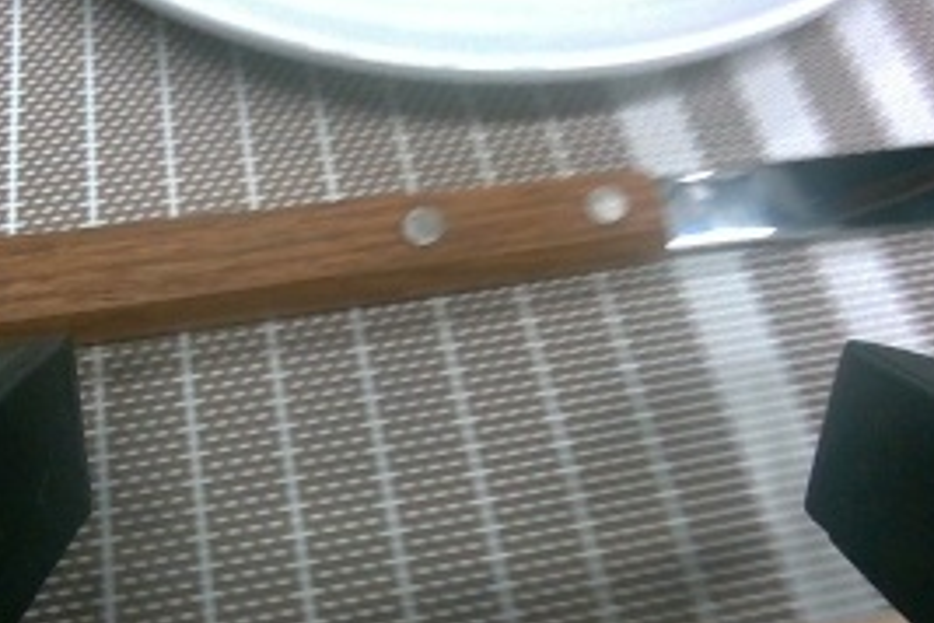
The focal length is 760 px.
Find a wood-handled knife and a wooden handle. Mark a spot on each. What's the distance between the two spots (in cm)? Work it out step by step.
Wood-handled knife: at (204, 271), depth ≈ 10.7 cm
Wooden handle: at (138, 278), depth ≈ 10.6 cm
Offset in the image plane ≈ 0.9 cm
Depth offset = 10.7 - 10.6 = 0.1 cm
Distance = √(offset in the image plane² + depth offset²) = √(0.9² + 0.1²) = 0.9 cm
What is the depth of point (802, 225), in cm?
11.9
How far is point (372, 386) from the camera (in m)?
0.112
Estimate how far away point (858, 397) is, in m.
0.081
